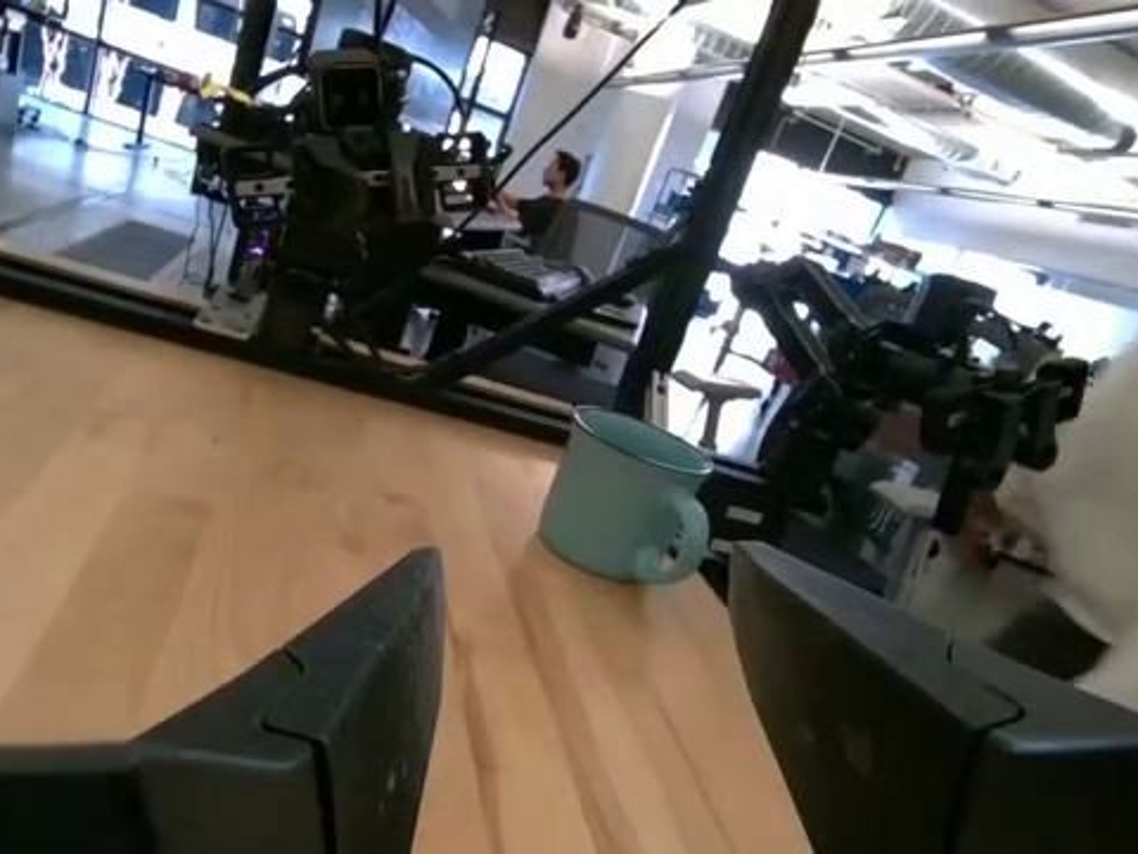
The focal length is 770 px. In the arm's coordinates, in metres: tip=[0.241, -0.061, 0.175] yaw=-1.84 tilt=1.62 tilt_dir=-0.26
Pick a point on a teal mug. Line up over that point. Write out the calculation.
Teal mug: pixel (624, 513)
Going straight down, the gripper lands: below the picture
Offset right in the picture ≈ 0.116 m
Offset up in the picture ≈ 0.386 m
Picture right, in the arm's axes = (cos(yaw), sin(yaw)) = (cos(-1.84), sin(-1.84)) = (-0.266, -0.964)
Picture up, in the arm's axes = (-sin(yaw), cos(yaw)) = (0.964, -0.266)
Move = offset right × picture right + offset up × picture up = 0.116 × (-0.266, -0.964) + 0.386 × (0.964, -0.266) = (0.341, -0.215) m
Target = tip + move = (0.241, -0.061) + (0.341, -0.215) = (0.582, -0.276) m
Length of the move = √(0.341² + (-0.215)²) = 0.403 m
Lined up before the move (within 0.02 m)? 0.403 ≥ 0.02, so no
